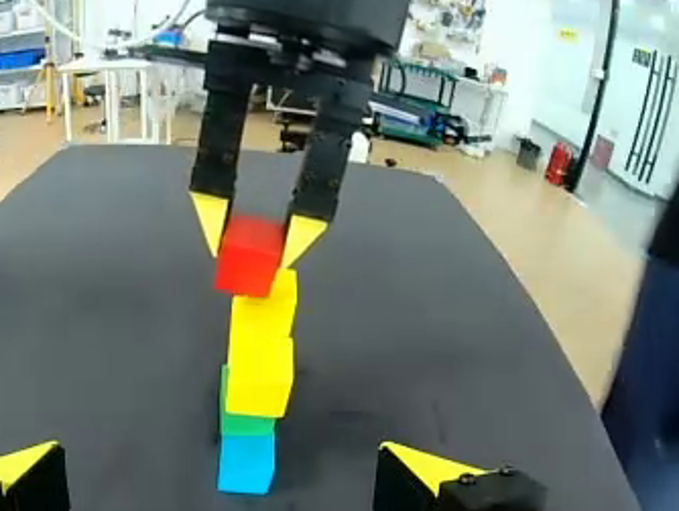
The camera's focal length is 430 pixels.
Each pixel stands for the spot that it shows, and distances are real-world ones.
The spot at pixel <499, 47> and the spot at pixel <328, 395>: distance? Say it as you would aloud. -> one hundred ninety-five inches
The spot at pixel <458, 507> and the spot at pixel <423, 259>: distance? Say it as you would aloud. -> eighteen inches
The spot at pixel <11, 253> and the spot at pixel <208, 198>: distance? Say it as you would aloud. -> twelve inches
Where along the depth axis is the spot at pixel <328, 395>, counting from the camera? Say it as you would aloud. -> twelve inches
